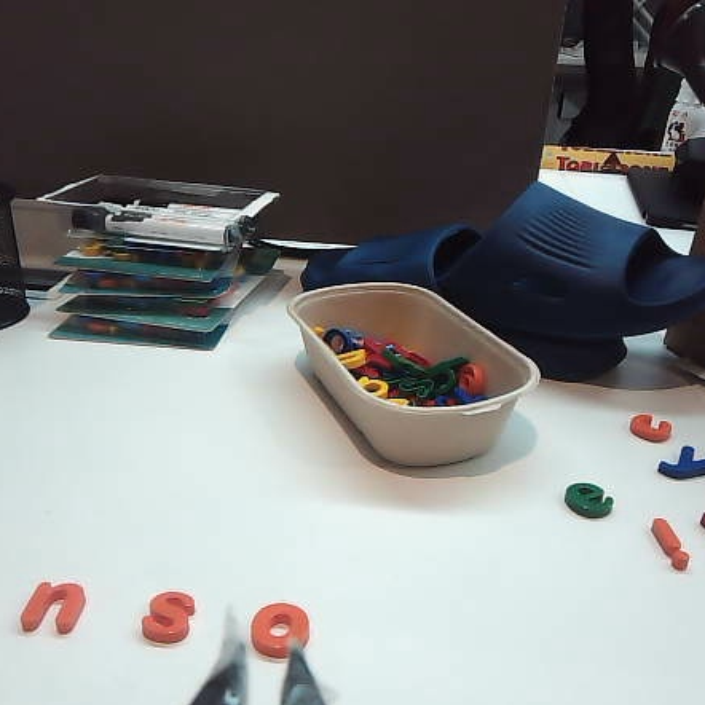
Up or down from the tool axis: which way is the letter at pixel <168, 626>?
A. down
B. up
A

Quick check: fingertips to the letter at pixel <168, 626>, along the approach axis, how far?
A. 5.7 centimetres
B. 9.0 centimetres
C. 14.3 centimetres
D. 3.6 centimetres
C

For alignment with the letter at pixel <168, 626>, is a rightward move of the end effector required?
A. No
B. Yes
A

